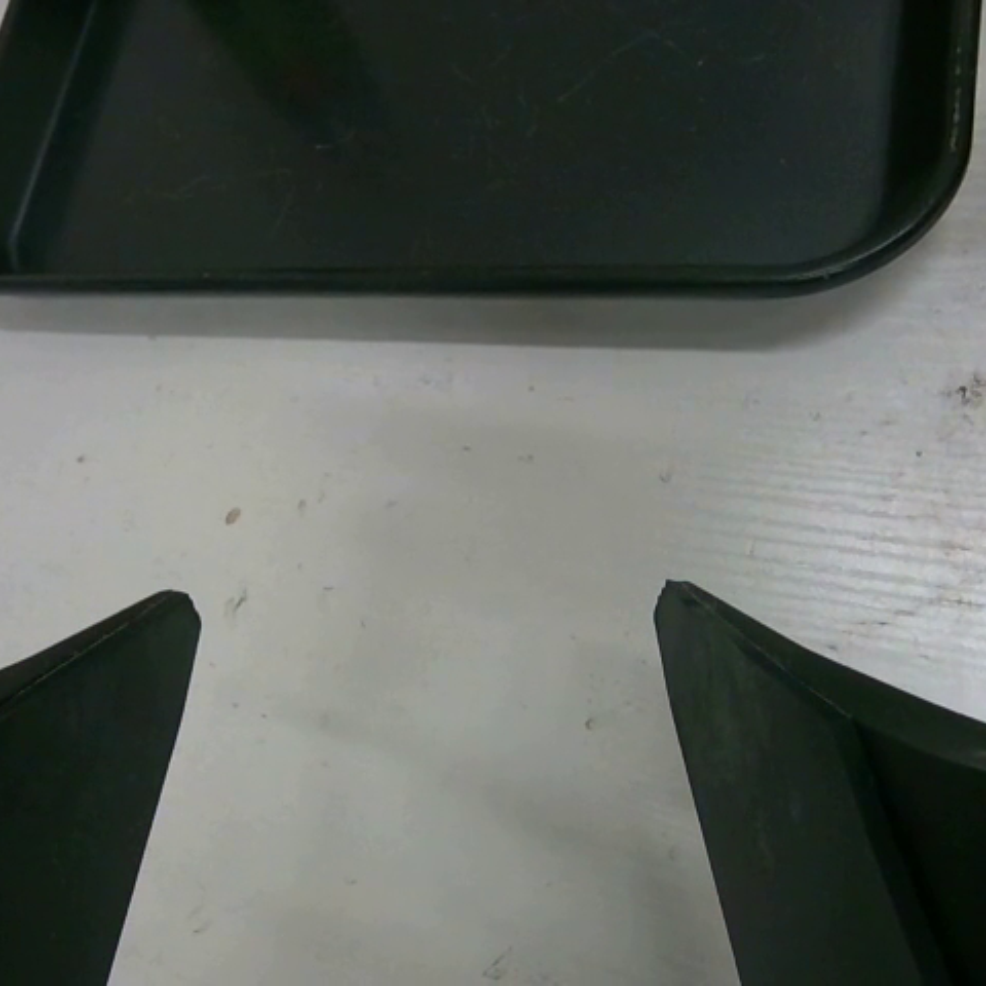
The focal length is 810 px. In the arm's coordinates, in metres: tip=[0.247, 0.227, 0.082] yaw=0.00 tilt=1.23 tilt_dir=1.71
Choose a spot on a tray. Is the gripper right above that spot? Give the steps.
Tray: pixel (181, 144)
Going straight down, the gripper lands at: (527, 651)
Error right in the image ≈ -0.123 m
Error up in the image ≈ 0.195 m
Image right, in the arm's axes = (cos(yaw), sin(yaw)) = (cos(0.00), sin(0.00)) = (1.000, 0.000)
Image up, in the arm's axes = (-sin(yaw), cos(yaw)) = (0.000, 1.000)
Move = error right * image right + error up * image up = -0.123 * (1.000, 0.000) + 0.195 * (0.000, 1.000) = (-0.123, 0.195) m
Goal = tip + move = (0.247, 0.227) + (-0.123, 0.195) = (0.124, 0.422) m
Length of the move = sqrt((-0.123)^2 + 0.195^2) = 0.231 m
Lined up (within 0.02 m)? 0.231 >= 0.02, so no
